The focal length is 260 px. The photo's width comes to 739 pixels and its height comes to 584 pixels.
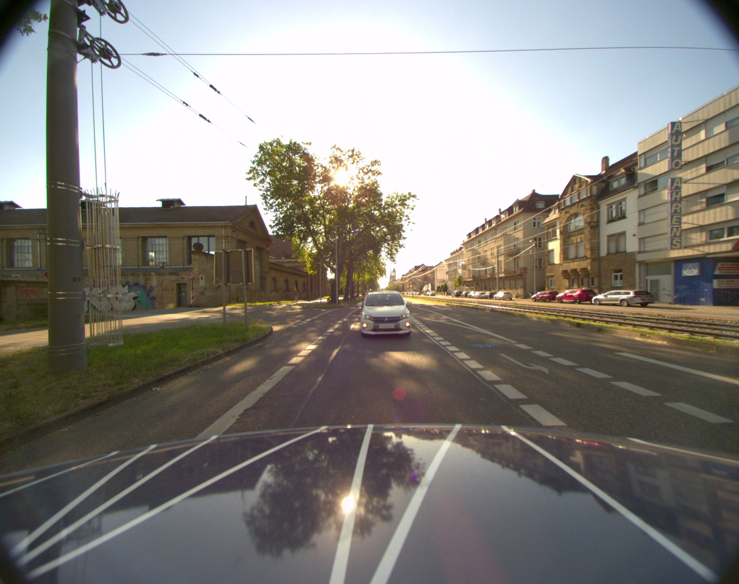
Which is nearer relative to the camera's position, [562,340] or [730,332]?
[562,340]

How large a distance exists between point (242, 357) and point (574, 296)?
3391 centimetres

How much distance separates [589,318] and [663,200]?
66.0 ft

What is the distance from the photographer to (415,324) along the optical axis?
1195 centimetres

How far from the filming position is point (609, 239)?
29397 mm

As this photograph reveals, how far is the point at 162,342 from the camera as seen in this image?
294 inches

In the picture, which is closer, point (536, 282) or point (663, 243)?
point (663, 243)

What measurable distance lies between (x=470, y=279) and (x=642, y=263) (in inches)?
1774

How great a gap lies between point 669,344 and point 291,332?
11.2 m

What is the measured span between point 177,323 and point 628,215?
3995 centimetres

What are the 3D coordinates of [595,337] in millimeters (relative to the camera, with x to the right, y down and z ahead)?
(6870, 1287, 7938)

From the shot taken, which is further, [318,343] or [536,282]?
[536,282]

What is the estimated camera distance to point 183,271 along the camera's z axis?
21.0 meters

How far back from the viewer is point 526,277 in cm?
4636

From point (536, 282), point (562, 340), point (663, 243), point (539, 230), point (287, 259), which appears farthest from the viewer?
point (287, 259)

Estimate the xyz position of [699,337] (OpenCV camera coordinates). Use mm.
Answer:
(11056, 1428, 8733)

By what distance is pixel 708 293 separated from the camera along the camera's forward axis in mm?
20777

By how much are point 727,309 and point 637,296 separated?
4.59 meters

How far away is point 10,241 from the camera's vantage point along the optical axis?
2572 centimetres

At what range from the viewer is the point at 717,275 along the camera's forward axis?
2041 centimetres

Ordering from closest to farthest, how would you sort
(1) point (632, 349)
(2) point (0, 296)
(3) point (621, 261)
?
(1) point (632, 349) < (2) point (0, 296) < (3) point (621, 261)

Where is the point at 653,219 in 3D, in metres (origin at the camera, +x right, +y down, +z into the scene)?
(26.97, -7.16, 24.81)

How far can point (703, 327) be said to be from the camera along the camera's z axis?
36.2 ft
